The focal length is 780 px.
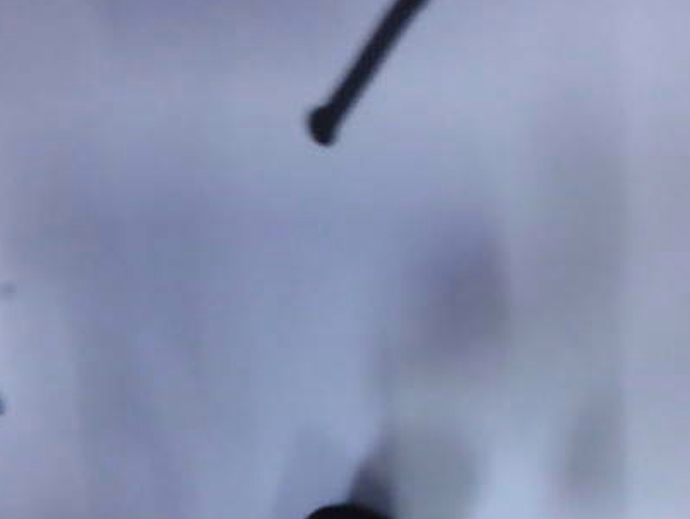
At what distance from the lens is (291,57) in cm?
11.7

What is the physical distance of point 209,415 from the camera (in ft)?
0.431

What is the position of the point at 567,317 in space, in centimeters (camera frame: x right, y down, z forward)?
(3.1, 0.8, 10.6)

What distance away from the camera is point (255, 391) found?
127 mm

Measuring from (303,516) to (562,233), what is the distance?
6.2 centimetres

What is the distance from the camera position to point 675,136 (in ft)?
0.323

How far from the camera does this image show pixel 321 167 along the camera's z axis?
118 millimetres

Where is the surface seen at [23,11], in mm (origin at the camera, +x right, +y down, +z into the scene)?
(-53, -41, 134)

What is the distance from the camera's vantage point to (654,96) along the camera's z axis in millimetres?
99

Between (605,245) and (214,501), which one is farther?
(214,501)

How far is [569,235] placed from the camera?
10.5 centimetres

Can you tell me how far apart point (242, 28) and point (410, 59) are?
27 millimetres

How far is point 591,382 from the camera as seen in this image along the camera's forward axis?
0.106 metres

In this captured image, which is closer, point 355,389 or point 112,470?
point 355,389

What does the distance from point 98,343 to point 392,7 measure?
7.6 cm

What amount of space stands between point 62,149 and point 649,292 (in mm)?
97

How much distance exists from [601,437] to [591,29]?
55 millimetres

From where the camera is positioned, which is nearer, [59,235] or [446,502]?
[446,502]

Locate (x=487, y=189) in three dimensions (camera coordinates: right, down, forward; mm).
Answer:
(20, -10, 109)

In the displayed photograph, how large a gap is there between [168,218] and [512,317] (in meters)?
0.058

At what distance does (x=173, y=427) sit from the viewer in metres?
0.135
